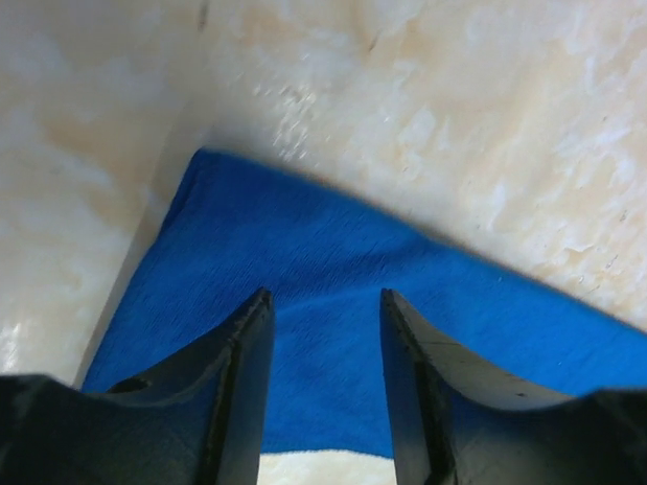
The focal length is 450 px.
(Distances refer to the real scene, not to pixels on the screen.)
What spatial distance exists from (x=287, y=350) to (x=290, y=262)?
5.0 centimetres

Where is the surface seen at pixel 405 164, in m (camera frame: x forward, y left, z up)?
(0.184, -0.033, 0.032)

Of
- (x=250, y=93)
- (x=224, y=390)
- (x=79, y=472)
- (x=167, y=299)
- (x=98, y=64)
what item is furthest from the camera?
(x=167, y=299)

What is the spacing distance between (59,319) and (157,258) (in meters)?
0.041

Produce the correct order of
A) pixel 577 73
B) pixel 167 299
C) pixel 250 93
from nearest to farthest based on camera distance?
pixel 250 93 → pixel 167 299 → pixel 577 73

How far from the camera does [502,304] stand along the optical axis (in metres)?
0.252

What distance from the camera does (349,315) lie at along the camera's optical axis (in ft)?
0.687

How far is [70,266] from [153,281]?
0.089 ft

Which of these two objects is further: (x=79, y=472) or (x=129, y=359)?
(x=129, y=359)

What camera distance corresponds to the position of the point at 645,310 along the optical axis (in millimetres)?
353

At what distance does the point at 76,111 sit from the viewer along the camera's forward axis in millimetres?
127

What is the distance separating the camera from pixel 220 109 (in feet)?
0.468

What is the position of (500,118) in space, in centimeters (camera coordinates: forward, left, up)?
(19.1, -7.5, 5.3)

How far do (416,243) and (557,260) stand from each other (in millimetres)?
118

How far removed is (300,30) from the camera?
0.460ft

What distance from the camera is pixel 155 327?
17.3cm

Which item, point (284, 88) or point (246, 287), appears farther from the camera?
point (246, 287)

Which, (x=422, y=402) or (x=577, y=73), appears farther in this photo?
(x=577, y=73)

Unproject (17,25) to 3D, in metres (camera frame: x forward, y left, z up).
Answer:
(0.112, 0.077, 0.054)

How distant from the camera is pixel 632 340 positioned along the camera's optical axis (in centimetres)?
35.3

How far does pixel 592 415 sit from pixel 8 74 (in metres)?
0.144

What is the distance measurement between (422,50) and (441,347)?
0.112 meters

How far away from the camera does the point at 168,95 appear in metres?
0.135
